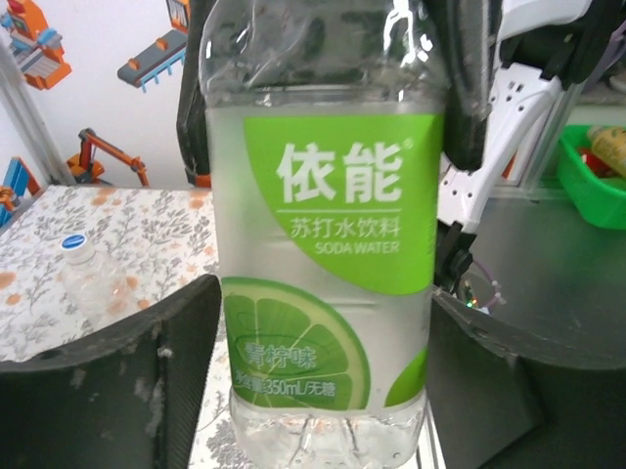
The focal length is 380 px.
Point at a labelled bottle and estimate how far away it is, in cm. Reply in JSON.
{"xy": [325, 92], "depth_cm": 7.6}
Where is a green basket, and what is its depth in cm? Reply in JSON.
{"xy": [599, 199], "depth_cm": 67.1}
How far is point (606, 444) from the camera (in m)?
0.050
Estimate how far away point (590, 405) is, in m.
0.049
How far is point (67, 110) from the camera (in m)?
0.767
